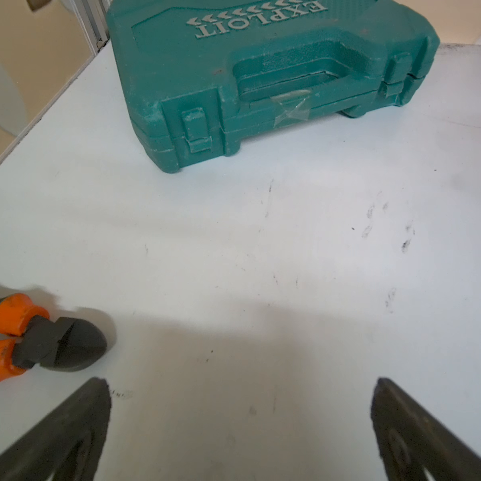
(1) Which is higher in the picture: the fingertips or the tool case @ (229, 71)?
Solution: the tool case @ (229, 71)
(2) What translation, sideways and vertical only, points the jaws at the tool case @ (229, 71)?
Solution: left 1 cm, up 10 cm
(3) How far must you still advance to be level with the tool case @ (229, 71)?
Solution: approx. 15 cm
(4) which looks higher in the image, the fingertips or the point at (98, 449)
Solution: the fingertips
